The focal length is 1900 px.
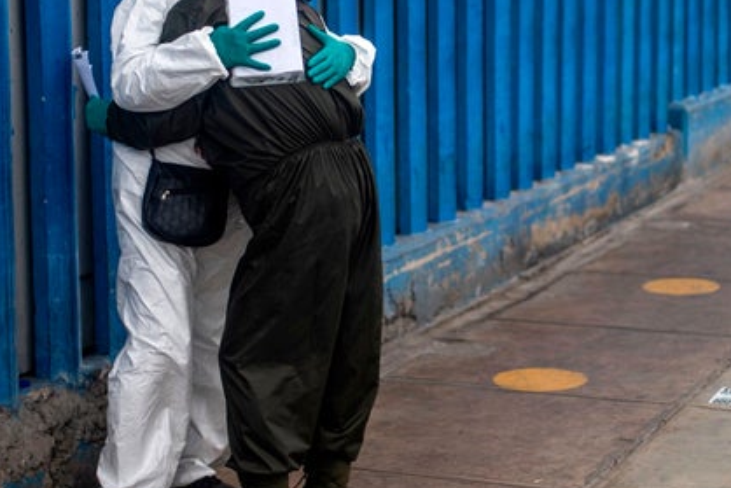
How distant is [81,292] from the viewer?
19.9 ft

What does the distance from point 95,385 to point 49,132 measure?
82 centimetres

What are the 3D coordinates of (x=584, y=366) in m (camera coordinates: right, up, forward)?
(0.85, -0.47, 7.38)

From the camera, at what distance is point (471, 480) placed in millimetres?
6017

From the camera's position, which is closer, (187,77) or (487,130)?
(187,77)

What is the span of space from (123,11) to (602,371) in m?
2.75

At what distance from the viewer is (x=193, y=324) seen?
5616 millimetres

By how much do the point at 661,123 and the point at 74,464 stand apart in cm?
588

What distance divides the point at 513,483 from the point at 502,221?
2933 millimetres

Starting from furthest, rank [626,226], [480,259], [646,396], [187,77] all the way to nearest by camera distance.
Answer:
1. [626,226]
2. [480,259]
3. [646,396]
4. [187,77]

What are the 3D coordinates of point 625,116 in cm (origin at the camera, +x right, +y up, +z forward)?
(141, 69, 1036)

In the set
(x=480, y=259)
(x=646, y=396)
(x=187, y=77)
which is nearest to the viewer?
(x=187, y=77)

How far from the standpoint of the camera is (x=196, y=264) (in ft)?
18.2

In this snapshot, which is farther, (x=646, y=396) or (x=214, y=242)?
(x=646, y=396)

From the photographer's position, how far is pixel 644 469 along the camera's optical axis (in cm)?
604

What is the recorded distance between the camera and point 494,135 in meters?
8.80

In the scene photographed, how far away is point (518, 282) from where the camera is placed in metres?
8.89

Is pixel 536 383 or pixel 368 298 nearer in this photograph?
pixel 368 298

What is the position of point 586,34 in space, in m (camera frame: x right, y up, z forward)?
(1.13, 1.08, 9.78)

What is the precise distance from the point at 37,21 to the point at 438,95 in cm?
293

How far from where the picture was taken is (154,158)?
5362 millimetres

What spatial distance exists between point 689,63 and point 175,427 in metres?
6.57

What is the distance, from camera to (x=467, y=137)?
8.55m
